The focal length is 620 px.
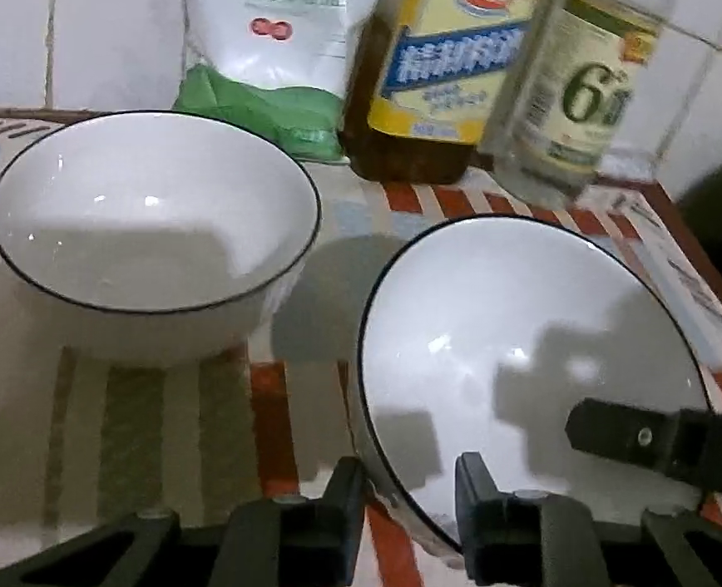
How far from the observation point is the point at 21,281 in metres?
0.166

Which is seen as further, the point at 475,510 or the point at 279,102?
the point at 279,102

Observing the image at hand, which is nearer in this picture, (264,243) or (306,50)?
(264,243)

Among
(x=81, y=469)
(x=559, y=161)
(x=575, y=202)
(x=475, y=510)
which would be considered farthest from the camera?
(x=575, y=202)

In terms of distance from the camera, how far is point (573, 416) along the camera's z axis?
0.195 metres

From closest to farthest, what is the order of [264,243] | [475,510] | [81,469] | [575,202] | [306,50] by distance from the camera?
[475,510]
[81,469]
[264,243]
[306,50]
[575,202]

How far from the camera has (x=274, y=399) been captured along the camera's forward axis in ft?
0.752

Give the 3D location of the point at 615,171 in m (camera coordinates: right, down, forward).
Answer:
(0.199, -0.099, 0.457)

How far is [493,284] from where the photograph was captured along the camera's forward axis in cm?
20.1

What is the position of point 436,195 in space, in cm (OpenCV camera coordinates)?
(4.4, -5.9, 36.6)

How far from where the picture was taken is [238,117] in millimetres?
326

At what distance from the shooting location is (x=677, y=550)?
7.5 cm

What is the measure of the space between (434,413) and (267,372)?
2.94 inches

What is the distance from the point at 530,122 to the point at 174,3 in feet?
0.742

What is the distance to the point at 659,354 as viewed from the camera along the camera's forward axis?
0.193 m

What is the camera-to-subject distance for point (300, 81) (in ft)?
1.050

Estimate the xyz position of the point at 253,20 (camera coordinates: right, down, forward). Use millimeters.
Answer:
(-60, -148, 311)

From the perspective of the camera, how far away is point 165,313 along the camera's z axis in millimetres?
169

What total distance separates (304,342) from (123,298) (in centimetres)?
7.8

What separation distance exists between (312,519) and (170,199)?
0.618 ft

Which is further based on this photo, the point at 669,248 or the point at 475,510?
the point at 669,248

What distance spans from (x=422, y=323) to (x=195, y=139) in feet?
0.430

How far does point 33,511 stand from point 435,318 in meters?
0.146
